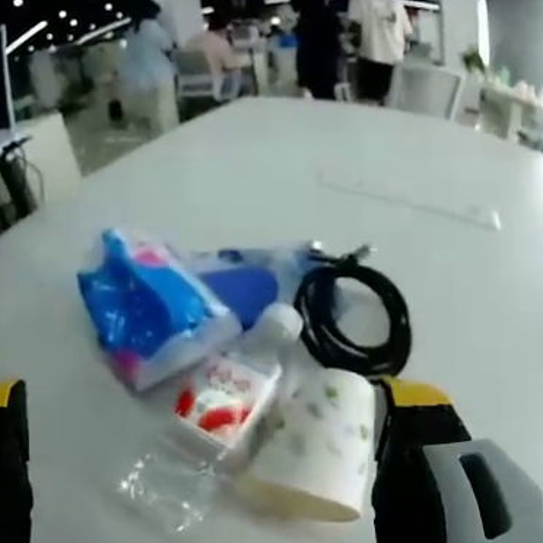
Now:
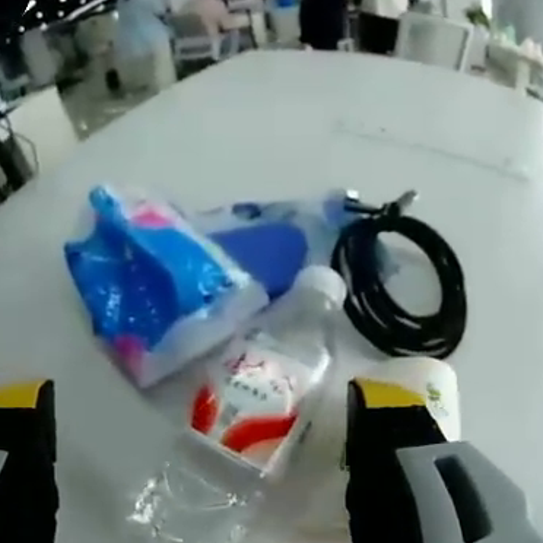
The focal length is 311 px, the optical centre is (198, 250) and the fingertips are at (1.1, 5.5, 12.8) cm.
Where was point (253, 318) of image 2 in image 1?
[228, 341]
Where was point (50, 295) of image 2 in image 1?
[58, 313]
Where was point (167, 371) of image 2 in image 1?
[158, 378]
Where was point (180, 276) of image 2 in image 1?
[173, 306]
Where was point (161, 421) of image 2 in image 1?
[150, 417]
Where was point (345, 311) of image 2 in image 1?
[301, 340]
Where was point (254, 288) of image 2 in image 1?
[230, 318]
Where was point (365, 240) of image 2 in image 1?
[324, 284]
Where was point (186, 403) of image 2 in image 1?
[171, 403]
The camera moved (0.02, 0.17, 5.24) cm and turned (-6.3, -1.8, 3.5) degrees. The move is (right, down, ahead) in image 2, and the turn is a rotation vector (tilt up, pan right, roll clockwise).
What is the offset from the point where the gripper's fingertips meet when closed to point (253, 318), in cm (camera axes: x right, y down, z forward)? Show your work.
Match in image 1: (228, 341)
Lens distortion: too large to triangulate
Depth ~ 19.0 cm
Right of the camera ~ 3.4 cm
Down from the camera ~ 4.3 cm
From the fingertips = (right, down, depth) - fingertips = (3.4, 4.3, 19.0) - (1.1, 5.5, 12.8) = (2.3, -1.2, 6.2) cm
If I closed now, would that point be between the fingertips? no
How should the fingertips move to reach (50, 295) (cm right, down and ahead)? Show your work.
Match in image 1: (58, 313)
Lens distortion: noticeable, but triangulation still works here
Without the rotation = (58, 313) rotated by (6.3, 1.8, -3.5) degrees = (75, 285)
Disparity in x = 75 - 50 = 25 px
Pixels from centre = 75 - 198 = -123 px
Depth = (focal length * move right - pixels from centre * move ahead) / disparity = (311 * 0.02 - (-123) * 5.24) / 25 = (6.22 - (-644.52)) / 25 = 650.74 / 25 = 26.0 cm
Right of the camera ~ -13.6 cm
Down from the camera ~ 4.2 cm
From the fingertips = (right, down, depth) - fingertips = (-13.6, 4.2, 26.0) - (1.1, 5.5, 12.8) = (-14.7, -1.3, 13.2) cm
If I closed now, would that point be between the fingertips? no
